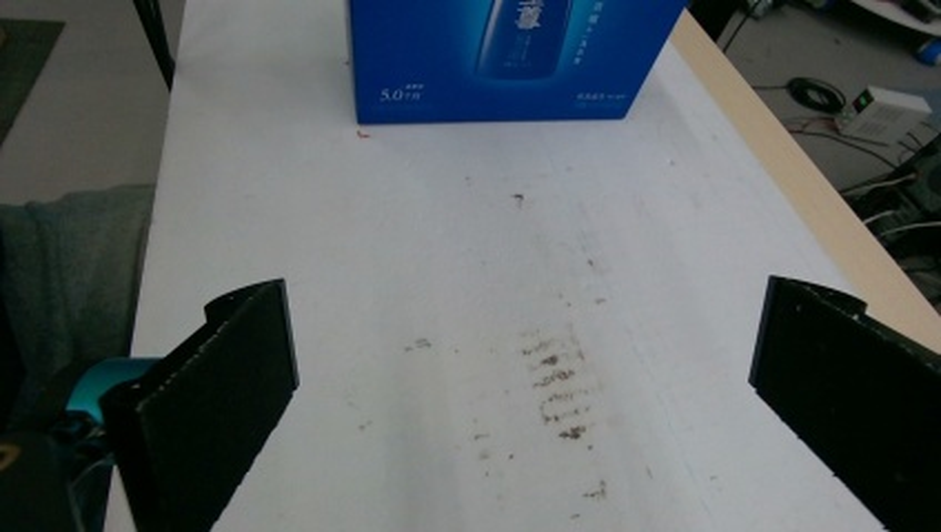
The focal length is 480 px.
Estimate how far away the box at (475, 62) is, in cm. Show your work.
True size ≈ 24.1 cm
Edge pixels: (353, 62), (651, 62)
Size in the image = 651 - 353 = 298 px
Depth = focal length · true size / size in the image = 480 · 24.1 / 298 = 38.8 cm
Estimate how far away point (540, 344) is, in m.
0.309
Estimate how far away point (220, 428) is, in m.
0.072
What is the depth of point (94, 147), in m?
1.232
